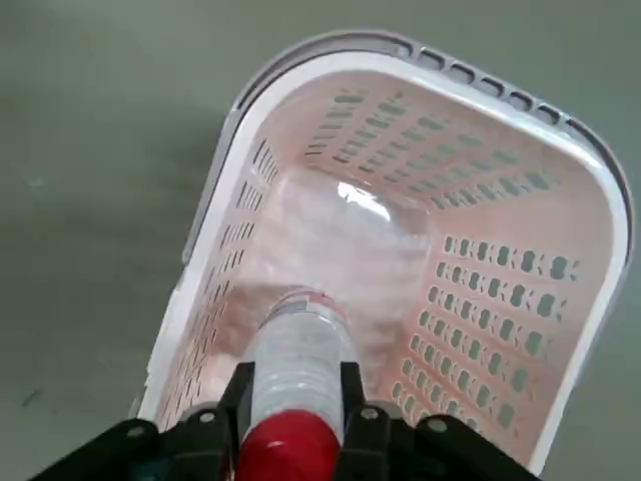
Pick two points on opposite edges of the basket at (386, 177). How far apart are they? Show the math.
Real size ~ 20.1 cm
Edge pixels: (198, 206), (597, 332)
Size in the image = sqrt((597 - 198)**2 + (332 - 206)**2) = 418 px
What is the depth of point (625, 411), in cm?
39.6
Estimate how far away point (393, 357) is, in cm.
34.7
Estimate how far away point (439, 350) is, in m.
0.30
